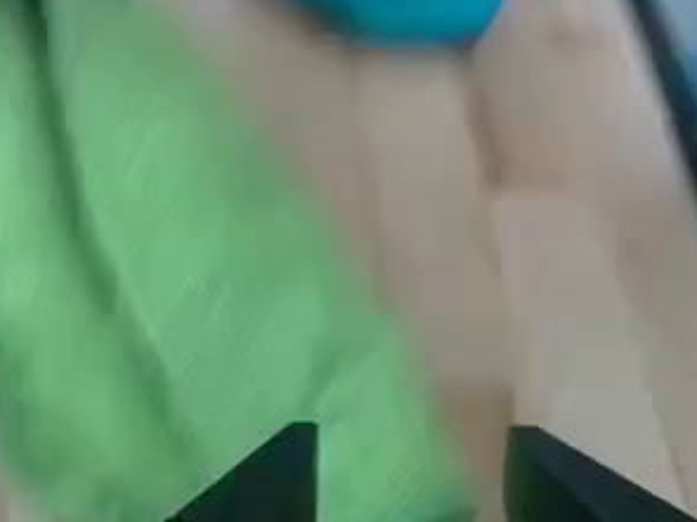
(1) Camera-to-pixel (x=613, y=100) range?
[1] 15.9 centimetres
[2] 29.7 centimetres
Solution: [2]
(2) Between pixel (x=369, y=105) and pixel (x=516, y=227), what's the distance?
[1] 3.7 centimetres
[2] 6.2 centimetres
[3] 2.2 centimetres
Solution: [2]
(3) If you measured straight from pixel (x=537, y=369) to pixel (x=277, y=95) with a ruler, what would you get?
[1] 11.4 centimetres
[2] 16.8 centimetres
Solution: [1]
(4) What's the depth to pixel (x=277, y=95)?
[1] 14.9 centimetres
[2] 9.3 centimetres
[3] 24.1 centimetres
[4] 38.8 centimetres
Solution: [3]
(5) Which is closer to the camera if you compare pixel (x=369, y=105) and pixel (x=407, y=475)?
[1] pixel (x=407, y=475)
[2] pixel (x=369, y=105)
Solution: [1]
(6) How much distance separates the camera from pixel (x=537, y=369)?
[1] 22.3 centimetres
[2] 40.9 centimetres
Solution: [1]
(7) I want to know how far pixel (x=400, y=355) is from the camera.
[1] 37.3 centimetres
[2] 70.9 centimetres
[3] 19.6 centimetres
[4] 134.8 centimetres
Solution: [3]
